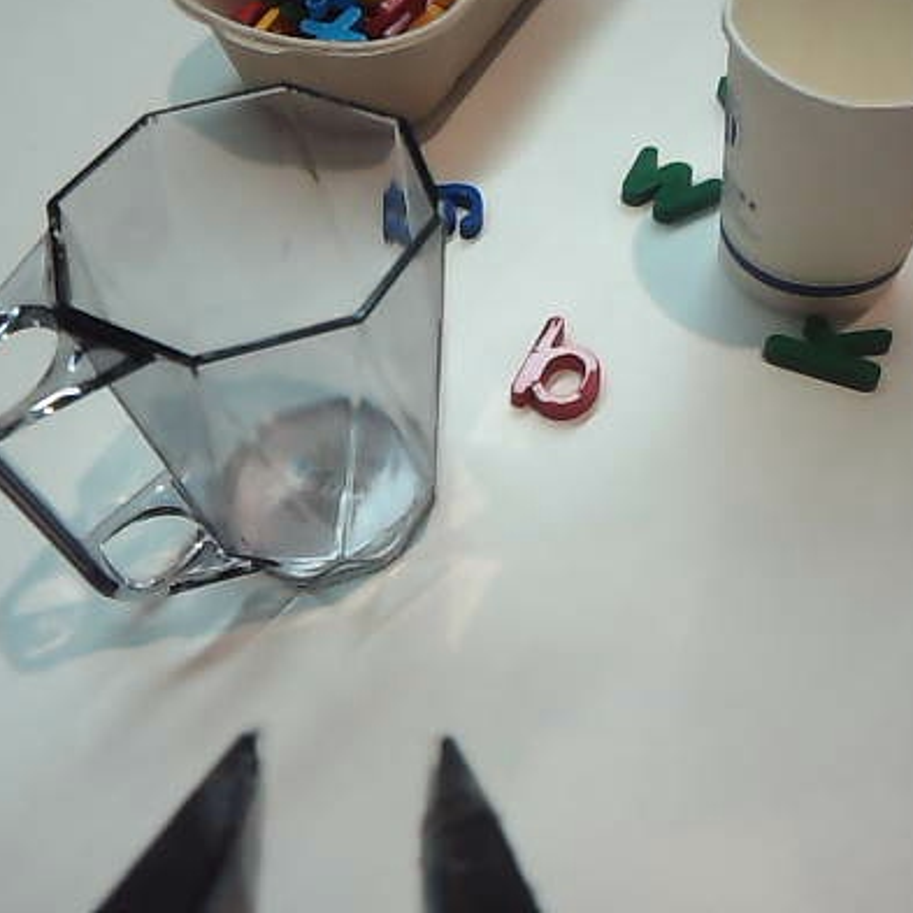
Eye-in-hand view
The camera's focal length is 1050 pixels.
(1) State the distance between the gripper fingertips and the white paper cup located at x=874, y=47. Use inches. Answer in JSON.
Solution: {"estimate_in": 10.8}
